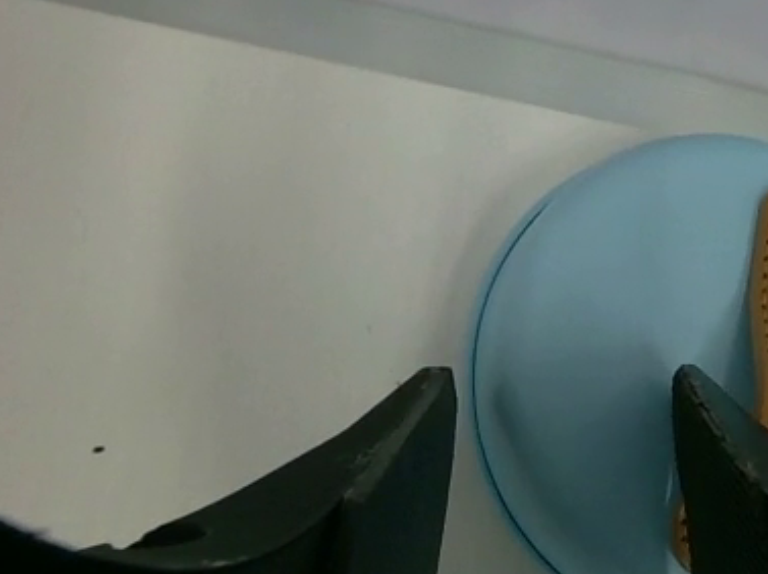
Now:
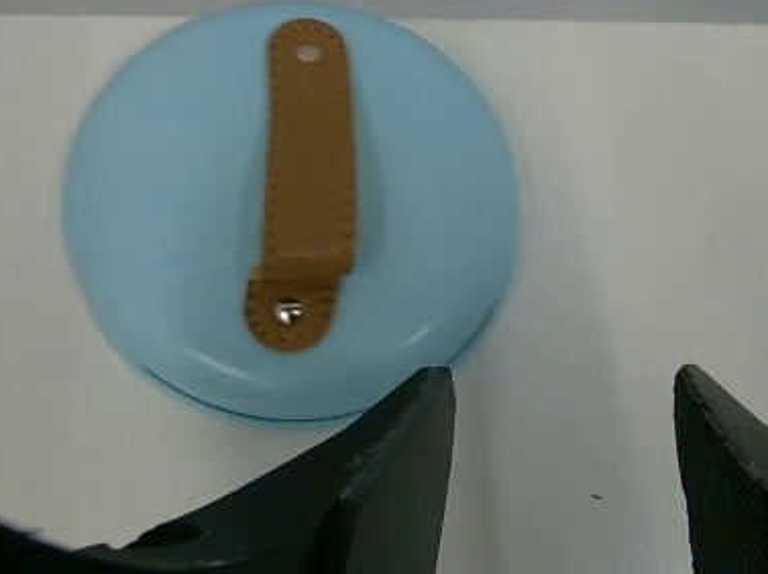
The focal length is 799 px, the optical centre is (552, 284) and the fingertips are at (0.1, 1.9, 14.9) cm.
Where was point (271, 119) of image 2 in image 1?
[758, 290]
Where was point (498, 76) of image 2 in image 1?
out of view
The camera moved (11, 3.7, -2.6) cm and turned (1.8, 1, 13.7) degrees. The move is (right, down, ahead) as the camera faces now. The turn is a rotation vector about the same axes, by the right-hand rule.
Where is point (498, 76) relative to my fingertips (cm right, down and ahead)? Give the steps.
Same point in image 1: out of view, so can't triangulate
Depth ≈ 23.0 cm
Right of the camera = (x − centre x) × depth ÷ focal length = (498 − 552) × 23.0 ÷ 799 = -1.6 cm
Down from the camera = (y − centre y) × depth ÷ focal length = (76 − 284) × 23.0 ÷ 799 = -6.0 cm
From the fingertips = (right, down, depth) − fingertips = (-1.6, -6.0, 23.0) − (0.1, 1.9, 14.9) = (-1.7, -7.9, 8.1) cm
Between the fingers? no
